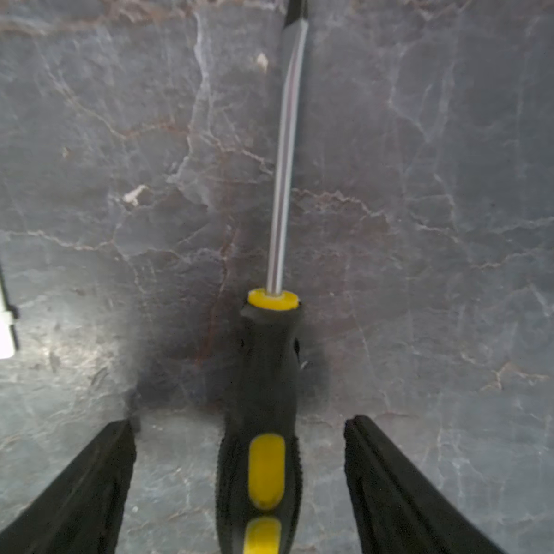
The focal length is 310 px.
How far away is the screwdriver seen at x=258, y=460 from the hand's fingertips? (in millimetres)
About 10 millimetres.
